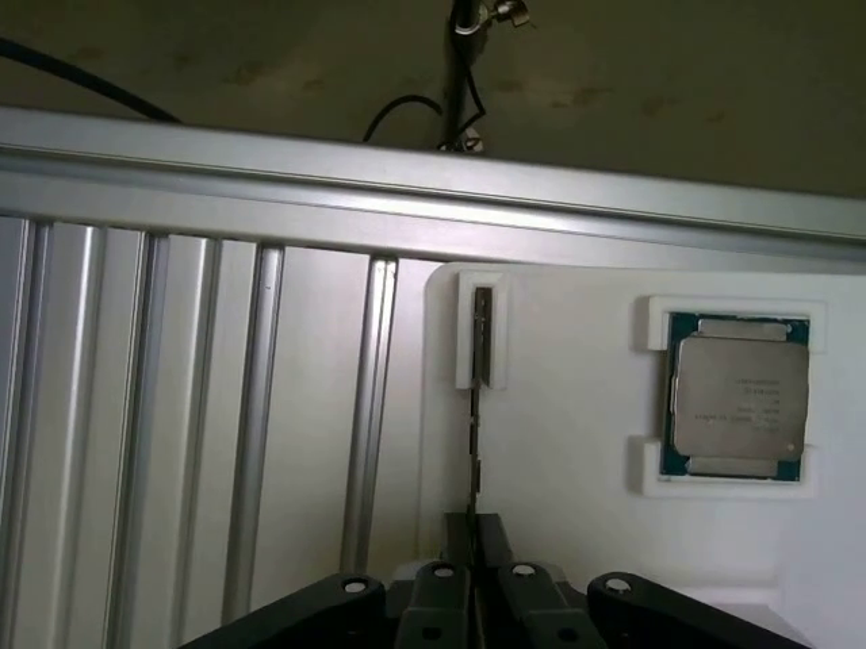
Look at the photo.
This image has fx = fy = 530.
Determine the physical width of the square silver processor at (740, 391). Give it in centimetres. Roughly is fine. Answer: 4 centimetres or so.
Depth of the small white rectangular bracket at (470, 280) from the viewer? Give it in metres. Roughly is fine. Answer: Close to 0.15 metres.
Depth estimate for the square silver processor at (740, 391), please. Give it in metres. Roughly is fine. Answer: It's about 0.16 metres away.
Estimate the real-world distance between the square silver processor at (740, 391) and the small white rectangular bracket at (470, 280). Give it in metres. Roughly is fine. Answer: That's roughly 0.09 metres.
